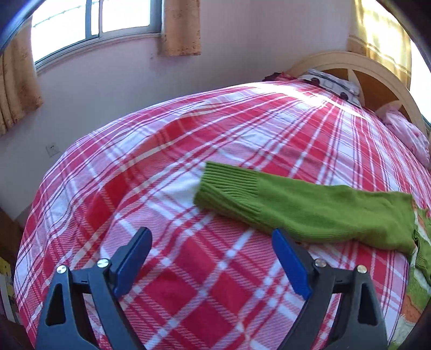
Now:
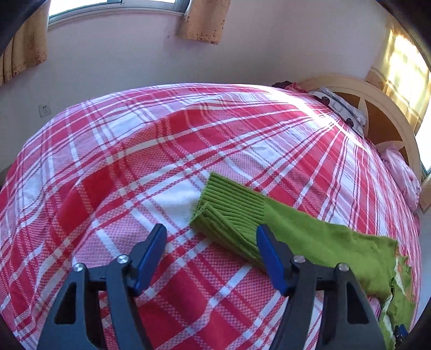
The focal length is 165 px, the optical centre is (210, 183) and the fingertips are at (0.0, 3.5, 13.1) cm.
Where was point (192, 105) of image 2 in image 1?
[184, 114]
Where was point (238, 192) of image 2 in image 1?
[233, 172]
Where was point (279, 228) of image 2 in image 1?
[274, 196]
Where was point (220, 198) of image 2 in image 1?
[217, 179]
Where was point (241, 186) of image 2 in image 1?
[235, 168]
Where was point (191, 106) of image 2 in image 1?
[183, 115]
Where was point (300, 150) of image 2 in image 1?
[291, 130]
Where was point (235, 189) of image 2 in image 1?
[229, 171]
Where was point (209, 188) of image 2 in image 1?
[207, 174]
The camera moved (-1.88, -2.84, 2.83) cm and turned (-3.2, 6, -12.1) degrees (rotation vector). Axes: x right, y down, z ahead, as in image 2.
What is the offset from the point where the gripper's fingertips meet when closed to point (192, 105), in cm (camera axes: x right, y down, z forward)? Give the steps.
Same point in image 1: (184, 114)
Lens distortion: small
Corrected for the turn = (184, 114) rotated by (3.2, -6, 12.1) degrees = (182, 96)
Parallax in x = 182 - 192 = -10 px
Pixels from centre = 182 - 210 = -28 px
Depth = (focal length * move right - pixels from centre * move ahead) / parallax = (165 * (-1.88) - (-28) * 2.83) / (-10) = (-310.2 - (-79.24)) / (-10) = -230.96 / (-10) = 23.1 cm
Right of the camera ≈ -2.7 cm
Down from the camera ≈ -11.9 cm
Offset = (right, down, depth) - fingertips = (-2.7, -11.9, 23.1) - (0.0, 3.5, 13.1) = (-2.7, -15.4, 10.0) cm
If I closed now, would that point be between the fingertips? no
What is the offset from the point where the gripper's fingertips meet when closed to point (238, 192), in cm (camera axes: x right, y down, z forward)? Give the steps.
Same point in image 1: (233, 172)
Lens distortion: small
Corrected for the turn = (233, 172) rotated by (3.2, -6, 12.1) degrees = (219, 166)
Parallax in y = 166 - 192 = -26 px
Pixels from centre = 166 - 183 = -17 px
Depth = (focal length * move down - pixels from centre * move ahead) / parallax = (165 * (-2.84) - (-17) * 2.83) / (-26) = (-468.6 - (-48.11)) / (-26) = -420.49 / (-26) = 16.2 cm
Right of the camera = (x - centre x) * depth / focal length = (238 - 210) * 16.2 / 165 = 2.7 cm
Down from the camera = (y - centre y) * depth / focal length = (192 - 183) * 16.2 / 165 = 0.9 cm
Offset = (right, down, depth) - fingertips = (2.7, 0.9, 16.2) - (0.0, 3.5, 13.1) = (2.7, -2.6, 3.1) cm
If I closed now, would that point be between the fingertips? no
